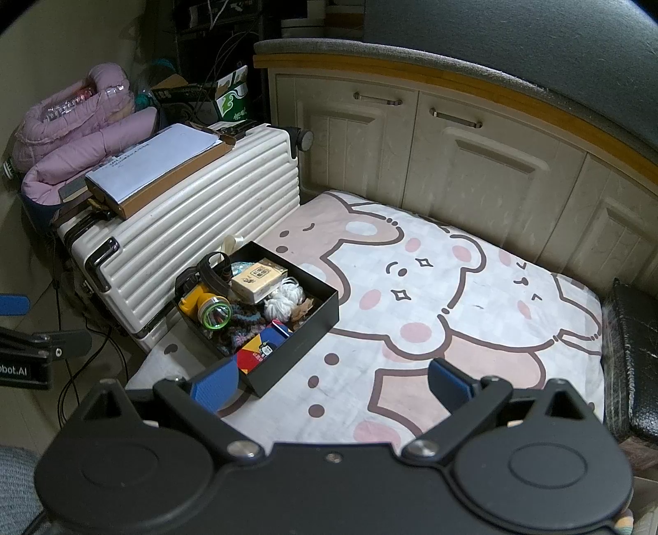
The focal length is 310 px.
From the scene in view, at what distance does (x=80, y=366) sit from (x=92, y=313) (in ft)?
0.48

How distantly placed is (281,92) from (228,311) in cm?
55.5

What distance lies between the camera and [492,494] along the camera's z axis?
3.8 cm

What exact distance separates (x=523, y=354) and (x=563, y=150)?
1.259 ft

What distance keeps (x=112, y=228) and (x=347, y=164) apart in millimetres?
539

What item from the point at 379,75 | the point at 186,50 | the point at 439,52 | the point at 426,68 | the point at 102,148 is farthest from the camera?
the point at 186,50

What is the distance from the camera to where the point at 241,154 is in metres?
0.49

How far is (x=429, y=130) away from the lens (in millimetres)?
543

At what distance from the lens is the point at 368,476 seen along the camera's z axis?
0.162ft

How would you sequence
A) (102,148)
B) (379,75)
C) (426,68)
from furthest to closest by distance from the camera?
(102,148)
(379,75)
(426,68)

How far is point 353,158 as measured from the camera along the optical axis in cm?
68.2

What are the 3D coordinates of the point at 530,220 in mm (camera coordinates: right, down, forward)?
(414, -136, 547)

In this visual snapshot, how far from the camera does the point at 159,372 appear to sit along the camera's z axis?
414 mm

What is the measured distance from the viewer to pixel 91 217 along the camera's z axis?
370mm

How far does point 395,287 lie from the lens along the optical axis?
0.53 m

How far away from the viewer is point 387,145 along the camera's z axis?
2.021ft

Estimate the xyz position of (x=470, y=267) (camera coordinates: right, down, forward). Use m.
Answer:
(0.268, -0.033, 0.567)

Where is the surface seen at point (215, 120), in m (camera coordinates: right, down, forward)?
(-0.305, -0.412, 0.648)

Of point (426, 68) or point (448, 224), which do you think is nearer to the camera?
point (426, 68)

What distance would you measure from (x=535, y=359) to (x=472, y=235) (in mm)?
312

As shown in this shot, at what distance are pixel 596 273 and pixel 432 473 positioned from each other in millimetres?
738

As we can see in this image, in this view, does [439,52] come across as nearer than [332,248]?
Yes

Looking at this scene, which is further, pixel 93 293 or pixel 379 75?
pixel 379 75
